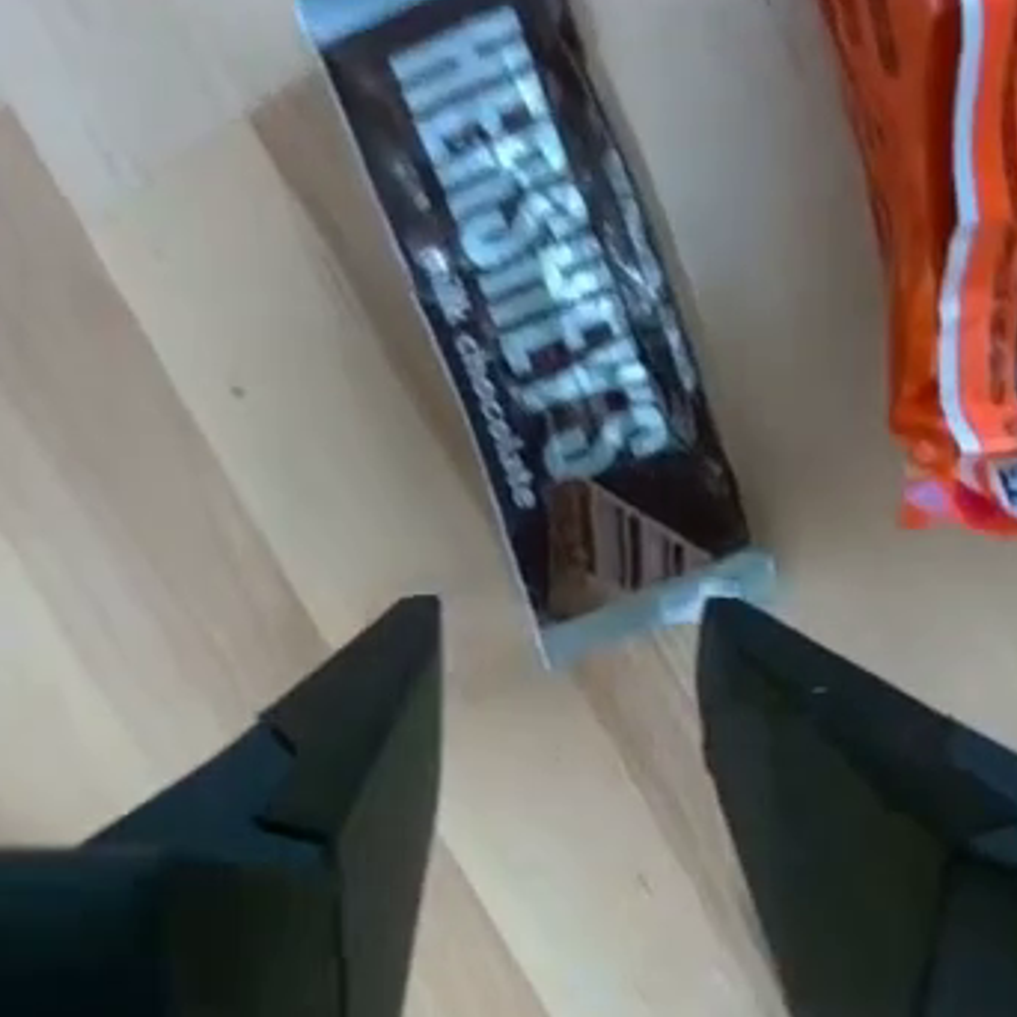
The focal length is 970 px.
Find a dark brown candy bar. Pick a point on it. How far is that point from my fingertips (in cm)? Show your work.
Where the fingertips would meet: pixel (597, 653), depth ≈ 10.9 cm
Dark brown candy bar: pixel (444, 37), depth ≈ 11.2 cm
Forward = object depth − fingertip depth = 11.2 − 10.9 = 0.3 cm
Right of the fingertips ≈ -1.7 cm
Down from the fingertips ≈ -7.1 cm
Total distance = √(forward² + right² + down²) = √(0.3² + (-1.7)² + (-7.1)²) = 7.3 cm
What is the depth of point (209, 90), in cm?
12.3
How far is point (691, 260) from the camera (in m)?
0.114
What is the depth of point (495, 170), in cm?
11.5
